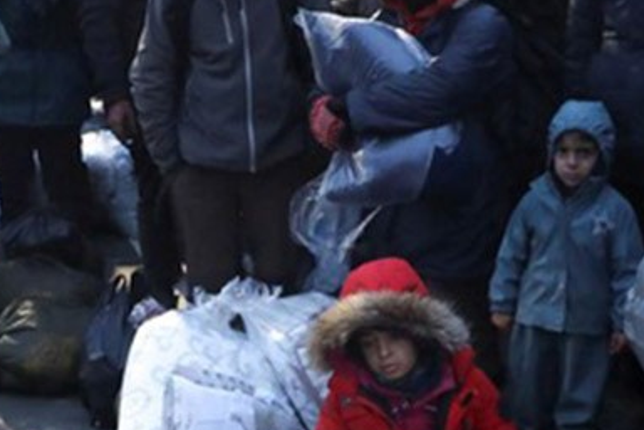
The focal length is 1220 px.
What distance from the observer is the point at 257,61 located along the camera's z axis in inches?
172

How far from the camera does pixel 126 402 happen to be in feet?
12.6

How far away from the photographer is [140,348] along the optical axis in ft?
13.0

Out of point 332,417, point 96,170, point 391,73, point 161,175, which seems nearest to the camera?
point 332,417

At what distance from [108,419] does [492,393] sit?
168cm

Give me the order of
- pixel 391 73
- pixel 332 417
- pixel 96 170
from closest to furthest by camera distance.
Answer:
pixel 332 417
pixel 391 73
pixel 96 170

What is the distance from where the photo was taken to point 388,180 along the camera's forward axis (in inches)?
157

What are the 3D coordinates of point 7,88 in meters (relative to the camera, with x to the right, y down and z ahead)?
(-1.42, -0.57, 5.66)

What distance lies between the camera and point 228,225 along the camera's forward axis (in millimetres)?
4578

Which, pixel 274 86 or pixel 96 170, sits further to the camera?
pixel 96 170

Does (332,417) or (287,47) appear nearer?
(332,417)

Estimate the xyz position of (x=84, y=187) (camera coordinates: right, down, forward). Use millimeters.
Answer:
(-1181, -138, 6190)

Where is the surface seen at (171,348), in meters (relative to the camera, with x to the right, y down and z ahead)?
(-0.47, 0.42, 3.89)

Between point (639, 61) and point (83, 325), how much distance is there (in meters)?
2.43

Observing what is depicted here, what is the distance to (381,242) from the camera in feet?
13.9

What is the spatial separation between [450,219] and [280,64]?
0.84 m

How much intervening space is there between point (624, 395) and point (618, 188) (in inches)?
27.1

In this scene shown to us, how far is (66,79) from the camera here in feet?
18.6

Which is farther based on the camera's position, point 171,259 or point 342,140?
point 171,259

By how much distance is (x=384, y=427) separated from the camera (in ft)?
10.8

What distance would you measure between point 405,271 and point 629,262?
2.54ft

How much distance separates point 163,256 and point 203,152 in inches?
34.5

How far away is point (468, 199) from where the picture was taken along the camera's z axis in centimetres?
412
